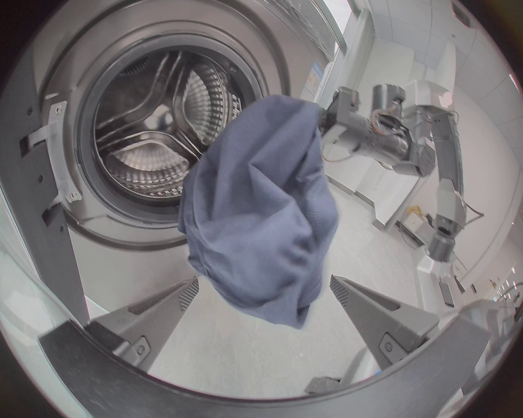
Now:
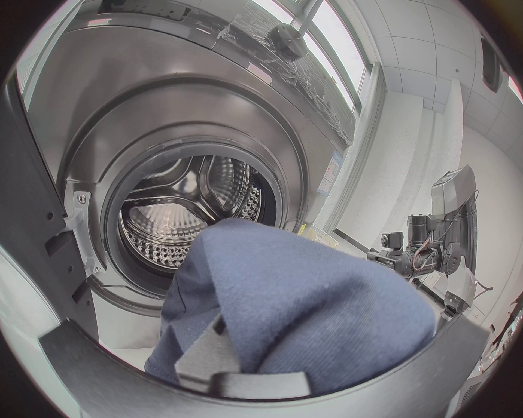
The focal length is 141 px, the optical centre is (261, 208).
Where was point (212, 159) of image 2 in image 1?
[186, 87]
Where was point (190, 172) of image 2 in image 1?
[164, 106]
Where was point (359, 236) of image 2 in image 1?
[344, 179]
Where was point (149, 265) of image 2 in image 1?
[131, 193]
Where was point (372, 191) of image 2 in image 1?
hidden
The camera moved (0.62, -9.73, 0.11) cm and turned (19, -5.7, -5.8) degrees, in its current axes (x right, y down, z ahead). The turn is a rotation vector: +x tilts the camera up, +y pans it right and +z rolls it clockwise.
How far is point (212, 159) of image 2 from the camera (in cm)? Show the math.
Match in image 1: (186, 87)
Lens distortion: too large to triangulate
Estimated depth: about 43.4 cm
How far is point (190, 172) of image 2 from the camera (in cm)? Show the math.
Match in image 1: (164, 106)
Lens distortion: too large to triangulate
Estimated depth: about 40.7 cm
